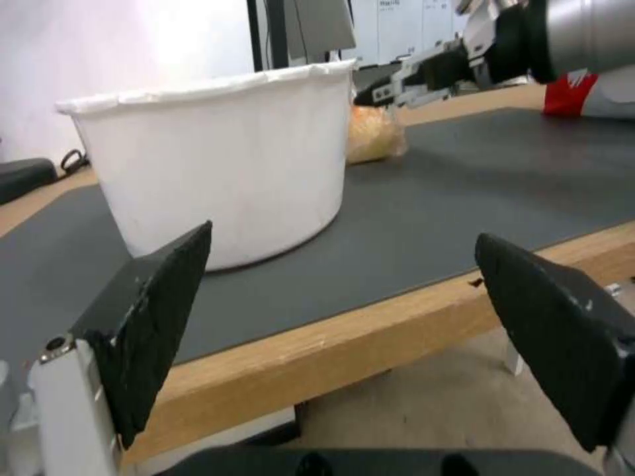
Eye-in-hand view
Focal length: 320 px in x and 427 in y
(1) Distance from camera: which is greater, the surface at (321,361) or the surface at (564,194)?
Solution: The surface at (564,194), I'd say.
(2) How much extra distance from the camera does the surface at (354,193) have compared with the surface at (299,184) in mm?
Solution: 98 mm.
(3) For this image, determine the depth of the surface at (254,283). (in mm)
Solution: Roughly 225 mm from the viewpoint.
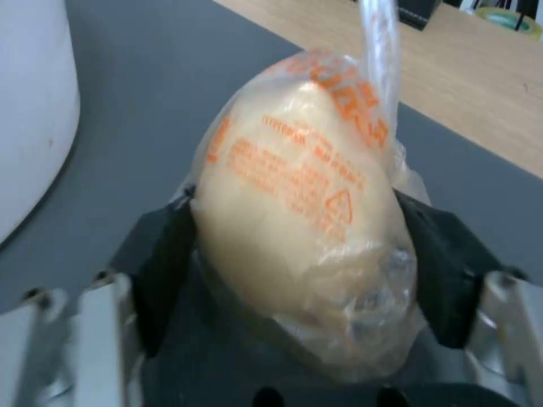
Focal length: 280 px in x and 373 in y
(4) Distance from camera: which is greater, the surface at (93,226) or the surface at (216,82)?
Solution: The surface at (216,82), I'd say.
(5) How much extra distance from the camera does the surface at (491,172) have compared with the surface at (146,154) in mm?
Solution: 21 mm.
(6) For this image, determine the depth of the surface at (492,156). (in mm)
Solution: Roughly 171 mm from the viewpoint.
